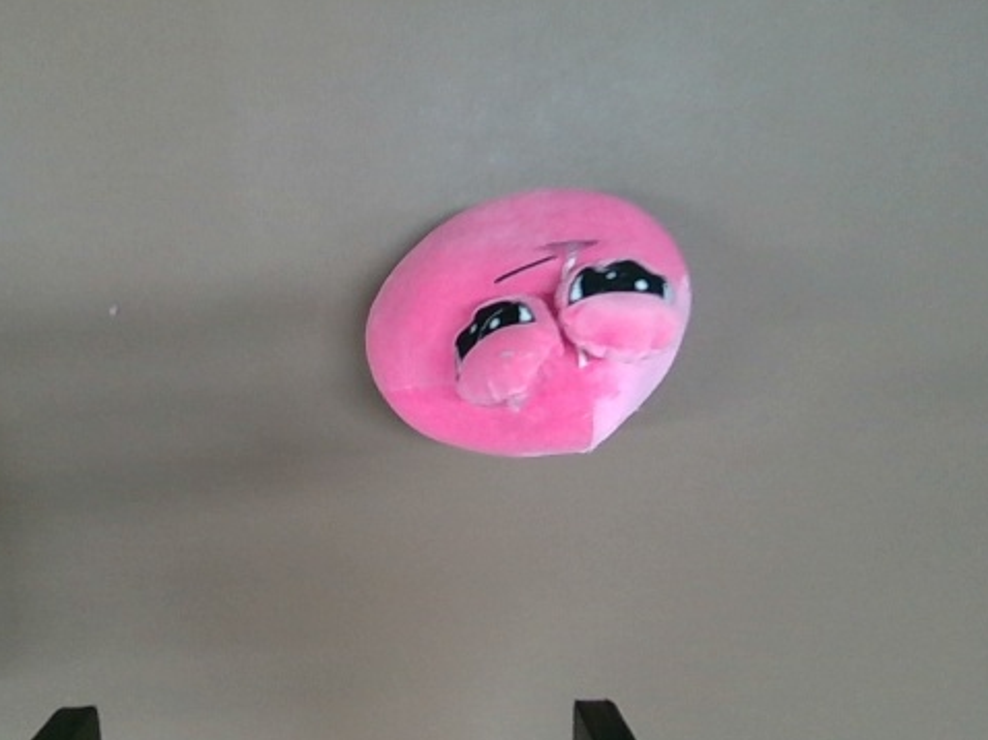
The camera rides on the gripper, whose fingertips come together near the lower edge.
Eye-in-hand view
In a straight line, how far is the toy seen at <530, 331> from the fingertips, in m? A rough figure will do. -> Around 0.23 meters
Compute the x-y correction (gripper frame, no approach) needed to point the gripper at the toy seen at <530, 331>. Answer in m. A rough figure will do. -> Right 0.08 meters; up 0.08 meters
